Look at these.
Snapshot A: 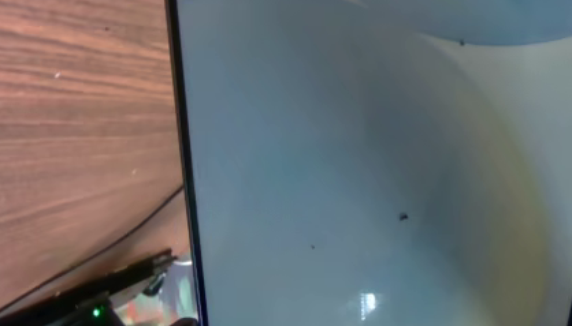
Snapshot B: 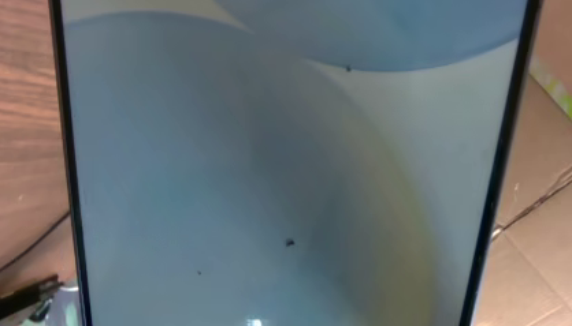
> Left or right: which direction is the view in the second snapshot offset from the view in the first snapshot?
Right.
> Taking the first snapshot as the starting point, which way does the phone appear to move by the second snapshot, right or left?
Left.
